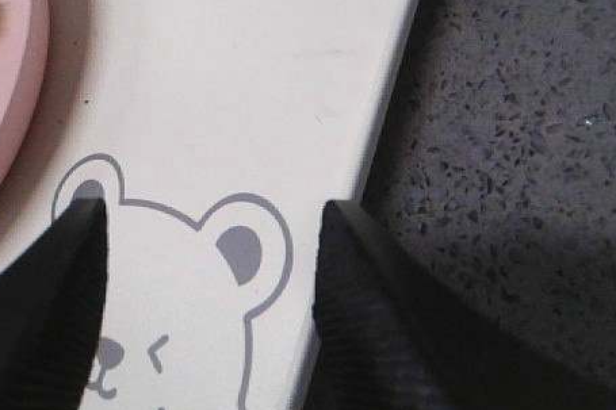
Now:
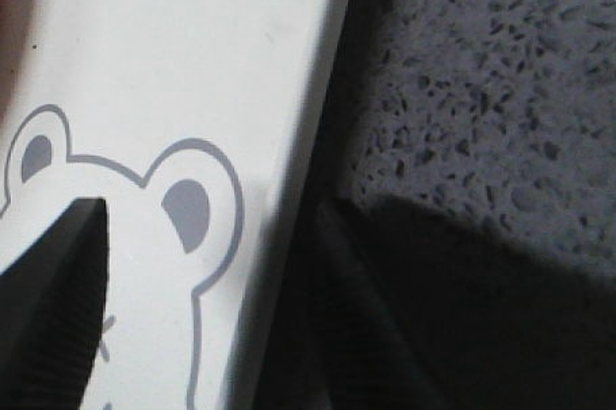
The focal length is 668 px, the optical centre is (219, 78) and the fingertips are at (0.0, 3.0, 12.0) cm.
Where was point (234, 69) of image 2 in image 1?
[287, 142]
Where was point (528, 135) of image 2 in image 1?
[522, 211]
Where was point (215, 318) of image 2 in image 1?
[267, 337]
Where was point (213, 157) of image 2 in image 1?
[265, 210]
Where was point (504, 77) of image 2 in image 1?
[505, 168]
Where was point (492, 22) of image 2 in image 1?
[496, 127]
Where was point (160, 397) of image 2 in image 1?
[212, 402]
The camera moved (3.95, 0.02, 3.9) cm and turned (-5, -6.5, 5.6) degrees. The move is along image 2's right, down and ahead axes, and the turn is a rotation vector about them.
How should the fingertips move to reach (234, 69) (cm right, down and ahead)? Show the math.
In image 1: (287, 142)
Lens distortion: small
With the camera's turn undone = (287, 142) rotated by (5, 6.5, -5.6) degrees = (367, 73)
Parallax in x = 367 - 234 = 133 px
Pixels from centre = 367 - 219 = 148 px
Depth = (focal length * move right - pixels from centre * move ahead) / parallax = (668 * 3.95 - 148 * 3.9) / 133 = (2638.6 - 577.2) / 133 = 2061.4 / 133 = 15.5 cm
Right of the camera = (x - centre x) * depth / focal length = (234 - 219) * 15.5 / 668 = 0.3 cm
Down from the camera = (y - centre y) * depth / focal length = (69 - 78) * 15.5 / 668 = -0.2 cm
Offset = (right, down, depth) - fingertips = (0.3, -0.2, 15.5) - (0.0, 3.0, 12.0) = (0.3, -3.2, 3.5) cm
Between the fingers? no
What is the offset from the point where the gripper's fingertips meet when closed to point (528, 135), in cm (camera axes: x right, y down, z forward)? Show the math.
In image 1: (522, 211)
Lens distortion: small
With the camera's turn undone = (522, 211) rotated by (5, 6.5, -5.6) degrees = (624, 122)
Parallax in x = 624 - 528 = 96 px
Pixels from centre = 624 - 219 = 405 px
Depth = (focal length * move right - pixels from centre * move ahead) / parallax = (668 * 3.95 - 405 * 3.9) / 96 = (2638.6 - 1579.5) / 96 = 1059.1 / 96 = 11.0 cm
Right of the camera = (x - centre x) * depth / focal length = (528 - 219) * 11.0 / 668 = 5.1 cm
Down from the camera = (y - centre y) * depth / focal length = (135 - 78) * 11.0 / 668 = 0.9 cm
Offset = (right, down, depth) - fingertips = (5.1, 0.9, 11.0) - (0.0, 3.0, 12.0) = (5.1, -2.1, -1.0) cm
Between the fingers? no
